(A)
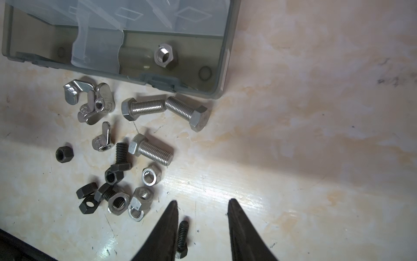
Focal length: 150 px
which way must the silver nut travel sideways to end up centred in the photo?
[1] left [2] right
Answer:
2
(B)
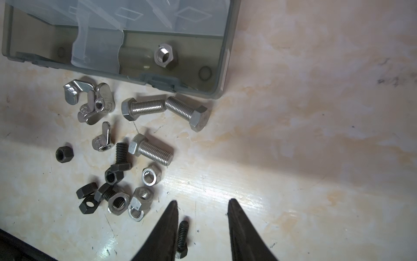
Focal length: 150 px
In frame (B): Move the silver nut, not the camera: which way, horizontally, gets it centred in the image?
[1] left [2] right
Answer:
2
